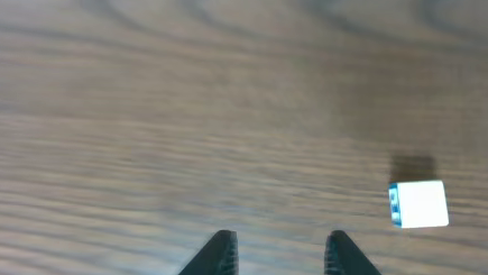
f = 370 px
Taken left-right from the claw, the white block is located 0.097 m to the right.
Along where the gripper points, the separation between its tips and the white block is 0.129 m.
